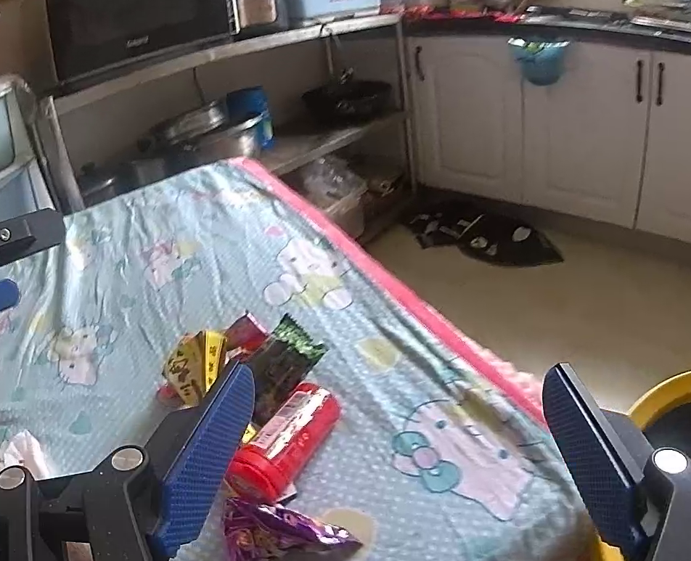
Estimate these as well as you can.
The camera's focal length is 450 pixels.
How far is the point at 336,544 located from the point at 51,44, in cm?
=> Close to 95.5 cm.
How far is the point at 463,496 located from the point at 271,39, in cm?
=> Close to 111.4 cm.
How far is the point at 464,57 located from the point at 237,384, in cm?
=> Close to 148.0 cm.
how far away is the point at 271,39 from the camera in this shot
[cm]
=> It's about 101.9 cm away.
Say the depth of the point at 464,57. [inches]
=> 51.6 in or so.
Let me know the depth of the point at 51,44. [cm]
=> Maybe 65.6 cm.
